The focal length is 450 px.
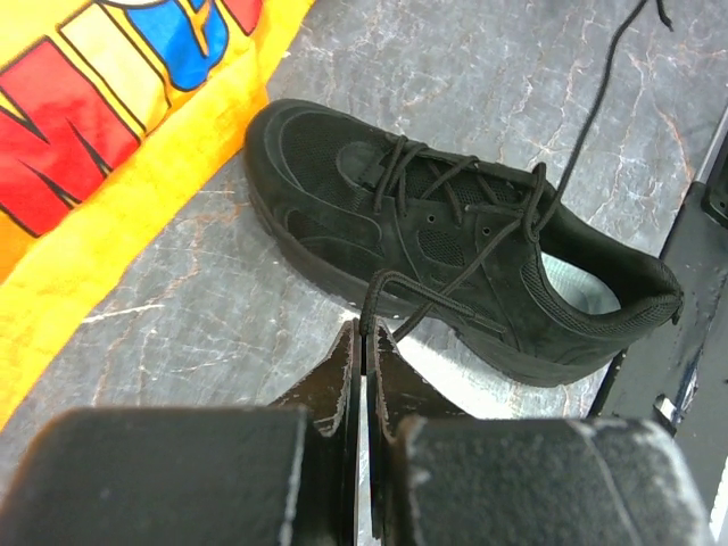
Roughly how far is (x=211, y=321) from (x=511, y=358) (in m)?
0.19

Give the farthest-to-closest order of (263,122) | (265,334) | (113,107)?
(265,334) → (263,122) → (113,107)

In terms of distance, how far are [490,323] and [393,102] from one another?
20.0 cm

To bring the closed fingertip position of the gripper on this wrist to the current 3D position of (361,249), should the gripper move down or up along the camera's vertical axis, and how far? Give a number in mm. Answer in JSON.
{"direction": "up", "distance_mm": 33}

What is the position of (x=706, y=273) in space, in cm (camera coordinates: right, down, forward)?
(30.4, -0.1, 39.8)

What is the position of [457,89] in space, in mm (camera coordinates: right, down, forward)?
(75, -159, 380)

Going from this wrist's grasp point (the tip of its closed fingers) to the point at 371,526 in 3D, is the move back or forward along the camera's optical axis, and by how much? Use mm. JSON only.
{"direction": "back", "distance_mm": 80}

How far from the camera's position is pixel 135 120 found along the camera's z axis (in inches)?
9.64

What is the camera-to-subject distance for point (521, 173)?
0.24 meters

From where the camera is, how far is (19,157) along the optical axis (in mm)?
209

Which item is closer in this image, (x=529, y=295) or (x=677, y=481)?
(x=677, y=481)

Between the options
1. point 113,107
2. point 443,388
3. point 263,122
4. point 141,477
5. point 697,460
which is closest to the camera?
point 141,477

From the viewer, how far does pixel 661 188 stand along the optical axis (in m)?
0.41

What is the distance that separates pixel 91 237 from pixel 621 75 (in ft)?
1.58

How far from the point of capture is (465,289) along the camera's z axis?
0.849 ft

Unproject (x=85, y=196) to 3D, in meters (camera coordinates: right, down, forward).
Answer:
(-0.156, -0.043, 0.242)

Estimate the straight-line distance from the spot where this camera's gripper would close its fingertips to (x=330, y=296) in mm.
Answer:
160

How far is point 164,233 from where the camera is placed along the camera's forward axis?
0.29 m

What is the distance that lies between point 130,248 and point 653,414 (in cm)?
40.1

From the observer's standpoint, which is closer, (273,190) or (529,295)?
(529,295)

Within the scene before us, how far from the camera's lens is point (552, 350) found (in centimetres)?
25.7

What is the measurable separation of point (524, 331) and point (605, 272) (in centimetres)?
6.7

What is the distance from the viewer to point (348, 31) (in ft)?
1.20

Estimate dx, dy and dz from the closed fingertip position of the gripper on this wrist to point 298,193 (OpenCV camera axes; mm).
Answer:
(-40, -66, 112)

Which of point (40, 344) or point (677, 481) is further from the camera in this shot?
point (40, 344)

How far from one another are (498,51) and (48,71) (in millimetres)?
348

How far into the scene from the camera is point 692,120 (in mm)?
447
